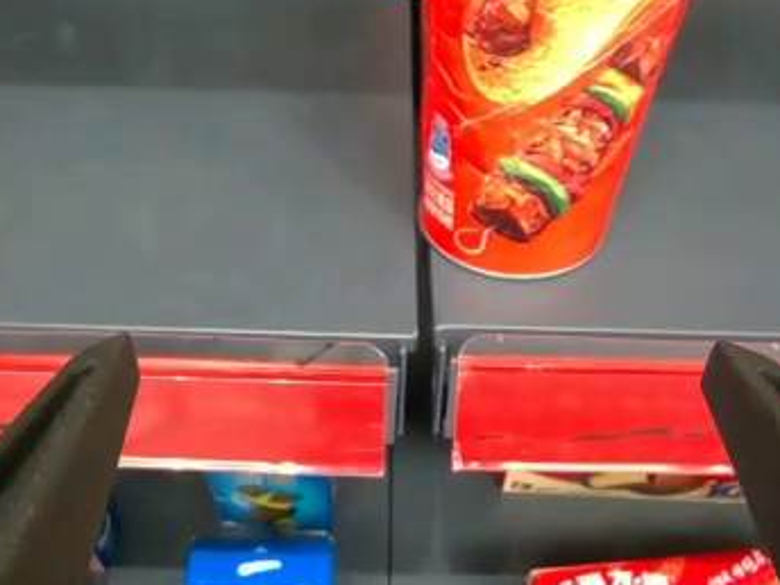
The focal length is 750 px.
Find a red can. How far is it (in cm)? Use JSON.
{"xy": [545, 44], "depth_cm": 18.6}
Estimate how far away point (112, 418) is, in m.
0.11
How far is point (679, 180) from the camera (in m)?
0.27
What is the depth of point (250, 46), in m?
0.33
